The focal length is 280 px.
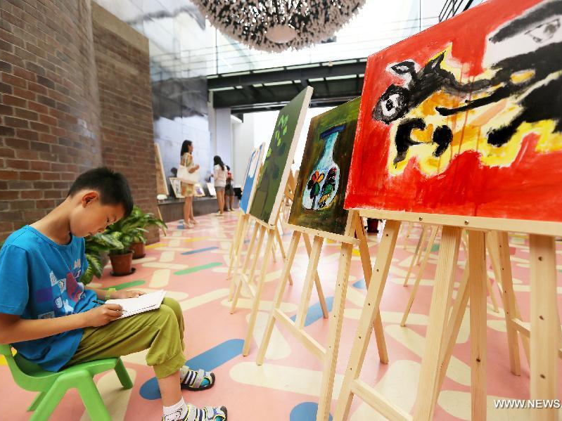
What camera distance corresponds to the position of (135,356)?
1.48 meters

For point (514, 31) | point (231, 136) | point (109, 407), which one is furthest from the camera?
point (231, 136)

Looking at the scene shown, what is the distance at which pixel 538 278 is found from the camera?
535 millimetres

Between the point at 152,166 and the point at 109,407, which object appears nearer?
the point at 109,407

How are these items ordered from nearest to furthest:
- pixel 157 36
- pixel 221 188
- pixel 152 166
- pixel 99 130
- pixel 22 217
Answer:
1. pixel 22 217
2. pixel 99 130
3. pixel 152 166
4. pixel 157 36
5. pixel 221 188

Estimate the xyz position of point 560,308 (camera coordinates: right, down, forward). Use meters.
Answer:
(1.92, 0.67, 1.89)

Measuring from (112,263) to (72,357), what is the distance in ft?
6.64

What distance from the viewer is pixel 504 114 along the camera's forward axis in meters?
0.62

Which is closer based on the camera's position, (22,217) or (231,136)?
(22,217)

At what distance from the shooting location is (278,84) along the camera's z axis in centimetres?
854

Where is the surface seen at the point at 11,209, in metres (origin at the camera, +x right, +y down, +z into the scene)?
(-1.92, -0.01, 2.03)

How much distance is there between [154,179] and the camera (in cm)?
402

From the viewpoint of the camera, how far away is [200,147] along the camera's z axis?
312 inches

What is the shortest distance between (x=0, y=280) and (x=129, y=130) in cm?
335

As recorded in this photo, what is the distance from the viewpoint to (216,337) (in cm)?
162

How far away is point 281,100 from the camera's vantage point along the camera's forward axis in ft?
30.0

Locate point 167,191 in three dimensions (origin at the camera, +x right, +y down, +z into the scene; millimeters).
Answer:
(-2481, -419, 6153)

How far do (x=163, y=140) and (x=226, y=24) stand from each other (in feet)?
16.1

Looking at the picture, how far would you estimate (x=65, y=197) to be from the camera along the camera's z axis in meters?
2.40

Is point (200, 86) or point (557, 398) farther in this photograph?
point (200, 86)

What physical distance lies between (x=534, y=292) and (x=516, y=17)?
61 cm

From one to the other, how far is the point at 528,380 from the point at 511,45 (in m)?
1.38

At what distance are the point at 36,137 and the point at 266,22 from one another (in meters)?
1.92
